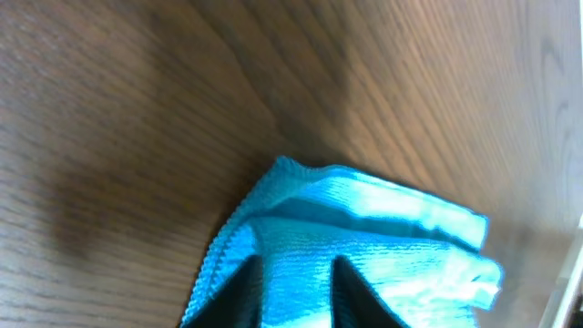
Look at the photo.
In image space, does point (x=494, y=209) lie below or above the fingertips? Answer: Above.
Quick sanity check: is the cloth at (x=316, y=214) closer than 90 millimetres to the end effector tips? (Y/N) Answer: Y.
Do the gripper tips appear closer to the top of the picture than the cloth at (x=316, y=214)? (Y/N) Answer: N.
